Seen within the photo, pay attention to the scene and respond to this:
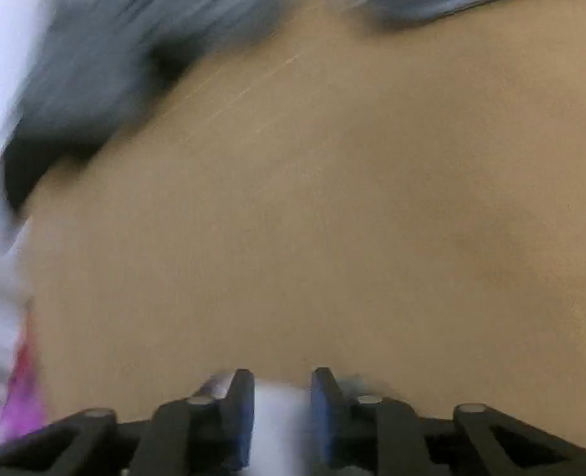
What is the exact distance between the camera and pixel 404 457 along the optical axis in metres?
0.072

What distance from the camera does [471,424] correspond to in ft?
0.271

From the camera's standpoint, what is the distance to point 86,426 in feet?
0.260

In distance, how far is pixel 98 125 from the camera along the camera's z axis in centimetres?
50.7
